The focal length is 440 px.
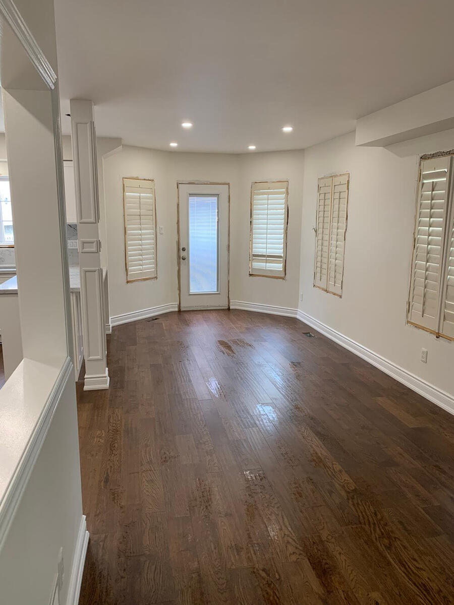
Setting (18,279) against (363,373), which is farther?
(363,373)

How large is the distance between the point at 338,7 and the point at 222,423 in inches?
106

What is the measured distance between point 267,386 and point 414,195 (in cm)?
218

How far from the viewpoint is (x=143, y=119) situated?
14.1 ft

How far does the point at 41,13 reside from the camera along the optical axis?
58.6 inches

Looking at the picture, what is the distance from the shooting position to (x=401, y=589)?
187 centimetres

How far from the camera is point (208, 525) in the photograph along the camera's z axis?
7.42 feet

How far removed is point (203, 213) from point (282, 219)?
1.28 m

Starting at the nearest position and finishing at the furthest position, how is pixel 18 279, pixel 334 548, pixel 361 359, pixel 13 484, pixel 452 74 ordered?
pixel 13 484 < pixel 18 279 < pixel 334 548 < pixel 452 74 < pixel 361 359

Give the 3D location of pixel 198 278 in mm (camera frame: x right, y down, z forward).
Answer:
(-467, -401, 7207)

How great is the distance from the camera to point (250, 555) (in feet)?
6.76

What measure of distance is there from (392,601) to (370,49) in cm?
274

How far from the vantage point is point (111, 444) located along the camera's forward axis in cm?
303

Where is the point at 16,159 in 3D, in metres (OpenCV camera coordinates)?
(-0.78, -0.53, 1.63)

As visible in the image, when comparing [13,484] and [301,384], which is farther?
[301,384]

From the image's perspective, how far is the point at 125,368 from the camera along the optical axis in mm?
4512

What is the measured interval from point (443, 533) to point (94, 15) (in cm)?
307

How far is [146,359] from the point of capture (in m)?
4.78

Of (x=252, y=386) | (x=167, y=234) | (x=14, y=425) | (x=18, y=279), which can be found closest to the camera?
(x=14, y=425)

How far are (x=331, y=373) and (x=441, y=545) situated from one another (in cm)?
236

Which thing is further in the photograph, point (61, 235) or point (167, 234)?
point (167, 234)

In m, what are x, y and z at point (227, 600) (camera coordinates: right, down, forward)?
(0.00, 1.23, 1.82)

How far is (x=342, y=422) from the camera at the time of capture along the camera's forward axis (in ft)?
11.1
